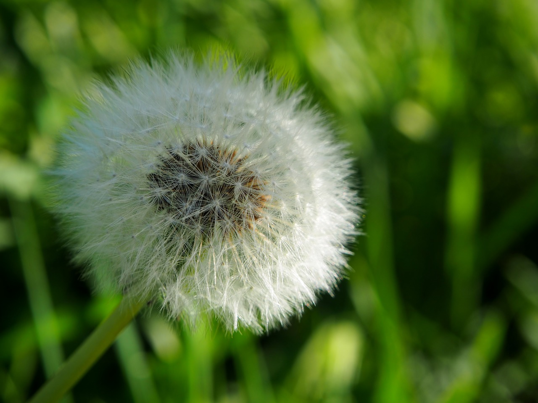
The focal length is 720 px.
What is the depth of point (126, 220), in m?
0.105
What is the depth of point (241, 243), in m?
0.104
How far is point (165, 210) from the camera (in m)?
0.104
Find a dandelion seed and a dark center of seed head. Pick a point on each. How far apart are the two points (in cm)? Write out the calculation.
Dandelion seed: pixel (206, 193), depth ≈ 10.6 cm
Dark center of seed head: pixel (207, 188), depth ≈ 10.5 cm
Offset in the image plane ≈ 0.1 cm
Depth offset = 10.6 − 10.5 = 0.1 cm
Total distance = √(offset in the image plane² + depth offset²) = √(0.1² + 0.1²) = 0.1 cm
